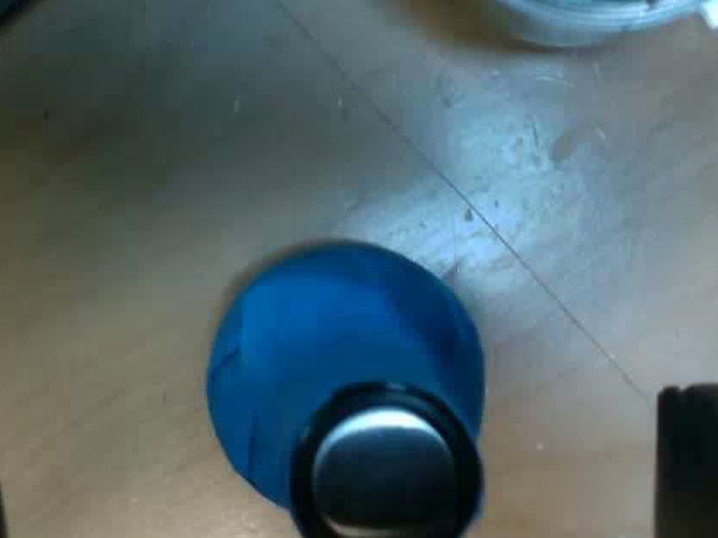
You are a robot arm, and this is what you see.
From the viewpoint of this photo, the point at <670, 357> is 205 mm away.
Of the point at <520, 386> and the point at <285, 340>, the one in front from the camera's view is the point at <285, 340>.
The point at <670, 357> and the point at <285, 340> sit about 79 mm from each other.
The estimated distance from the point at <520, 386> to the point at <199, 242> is 67 mm.
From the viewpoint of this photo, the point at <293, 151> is 197 mm away.
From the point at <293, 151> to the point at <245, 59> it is 20 mm.
